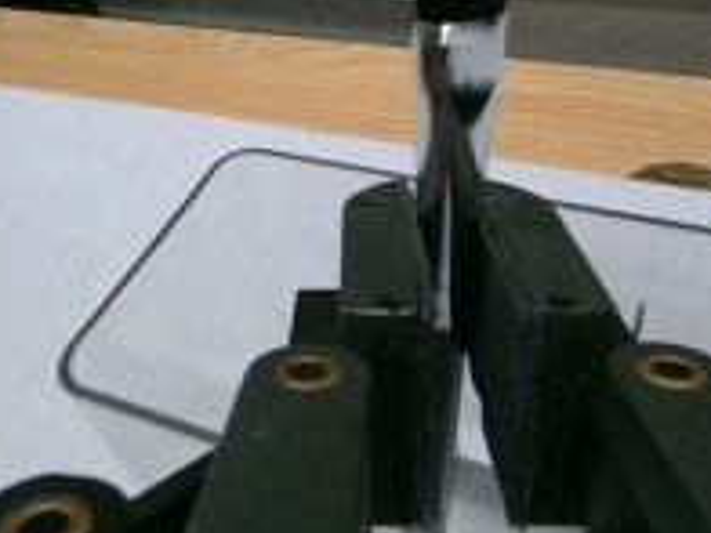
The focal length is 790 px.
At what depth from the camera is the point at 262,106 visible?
377 mm

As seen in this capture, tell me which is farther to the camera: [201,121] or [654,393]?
[201,121]

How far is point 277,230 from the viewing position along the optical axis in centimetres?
16.8

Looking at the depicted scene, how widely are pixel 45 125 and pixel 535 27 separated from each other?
124.4 centimetres

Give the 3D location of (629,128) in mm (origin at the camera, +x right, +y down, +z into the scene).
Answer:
(116, -58, 327)

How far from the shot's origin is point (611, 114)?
0.335 meters

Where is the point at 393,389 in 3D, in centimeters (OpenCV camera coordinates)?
(0.4, 1.2, 8.1)

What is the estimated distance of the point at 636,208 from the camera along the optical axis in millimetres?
269

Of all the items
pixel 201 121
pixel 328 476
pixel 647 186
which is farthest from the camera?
pixel 201 121

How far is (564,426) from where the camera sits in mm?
80

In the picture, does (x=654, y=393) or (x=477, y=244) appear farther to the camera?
(x=477, y=244)

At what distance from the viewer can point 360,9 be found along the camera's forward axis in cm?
151.6

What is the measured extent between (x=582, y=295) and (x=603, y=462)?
16mm

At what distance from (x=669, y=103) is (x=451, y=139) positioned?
27.9 centimetres

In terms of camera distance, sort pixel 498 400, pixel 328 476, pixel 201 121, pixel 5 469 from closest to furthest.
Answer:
pixel 328 476
pixel 498 400
pixel 5 469
pixel 201 121

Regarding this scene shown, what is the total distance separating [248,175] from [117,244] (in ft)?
0.513

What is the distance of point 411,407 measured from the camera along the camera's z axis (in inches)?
3.23

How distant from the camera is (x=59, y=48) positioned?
1.480 ft

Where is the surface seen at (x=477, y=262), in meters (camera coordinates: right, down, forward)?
(0.015, -0.001, 0.095)

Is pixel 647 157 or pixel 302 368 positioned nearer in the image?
pixel 302 368

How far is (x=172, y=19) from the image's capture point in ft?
5.253

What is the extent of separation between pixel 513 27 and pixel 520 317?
147.8cm
